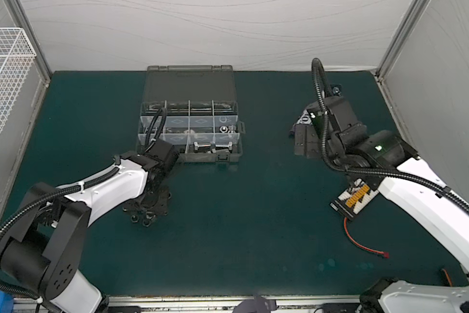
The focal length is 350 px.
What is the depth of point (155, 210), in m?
0.814
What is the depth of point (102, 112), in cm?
109.0
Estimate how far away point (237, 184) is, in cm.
102.7
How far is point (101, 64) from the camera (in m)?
1.250
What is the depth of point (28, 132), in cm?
114.4
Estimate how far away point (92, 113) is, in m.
1.092
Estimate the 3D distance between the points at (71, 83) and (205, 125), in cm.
50.7
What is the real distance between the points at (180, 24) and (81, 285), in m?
0.776
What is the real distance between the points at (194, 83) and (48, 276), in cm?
81.7
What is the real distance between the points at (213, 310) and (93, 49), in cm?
85.9
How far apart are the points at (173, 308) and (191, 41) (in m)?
0.767
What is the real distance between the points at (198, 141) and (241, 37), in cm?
38.7
